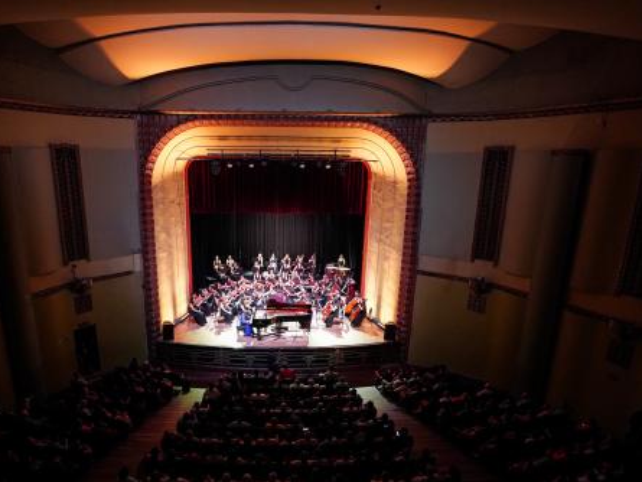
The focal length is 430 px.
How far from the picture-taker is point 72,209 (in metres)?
9.62

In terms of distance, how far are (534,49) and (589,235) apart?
13.4ft

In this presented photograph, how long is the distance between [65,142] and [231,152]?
4500 millimetres

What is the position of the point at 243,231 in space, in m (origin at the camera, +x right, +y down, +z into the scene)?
(-2.78, -0.33, 14.99)

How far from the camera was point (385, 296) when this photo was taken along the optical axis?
13125mm

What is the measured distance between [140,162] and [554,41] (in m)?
9.73

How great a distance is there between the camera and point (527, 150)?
9.93m

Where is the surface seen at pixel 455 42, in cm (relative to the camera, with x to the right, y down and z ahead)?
(278, -418, 943)

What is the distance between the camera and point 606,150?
8559 mm

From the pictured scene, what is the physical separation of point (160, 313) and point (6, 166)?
566 cm

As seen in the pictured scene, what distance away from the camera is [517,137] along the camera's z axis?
33.1 ft

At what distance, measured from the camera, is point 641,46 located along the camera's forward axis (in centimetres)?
802

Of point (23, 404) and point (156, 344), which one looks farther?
point (156, 344)

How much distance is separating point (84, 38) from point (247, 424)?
835 cm

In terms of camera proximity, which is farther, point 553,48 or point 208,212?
point 208,212

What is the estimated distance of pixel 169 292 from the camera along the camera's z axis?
40.7ft

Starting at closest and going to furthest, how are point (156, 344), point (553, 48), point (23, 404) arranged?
point (23, 404) → point (553, 48) → point (156, 344)

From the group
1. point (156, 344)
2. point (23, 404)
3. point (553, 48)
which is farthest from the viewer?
point (156, 344)

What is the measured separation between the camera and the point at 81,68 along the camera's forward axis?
9.31m

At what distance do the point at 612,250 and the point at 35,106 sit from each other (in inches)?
465

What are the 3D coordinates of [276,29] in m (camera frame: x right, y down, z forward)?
(-0.94, -4.34, 8.79)

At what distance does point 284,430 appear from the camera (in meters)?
7.57

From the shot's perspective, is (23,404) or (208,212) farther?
(208,212)
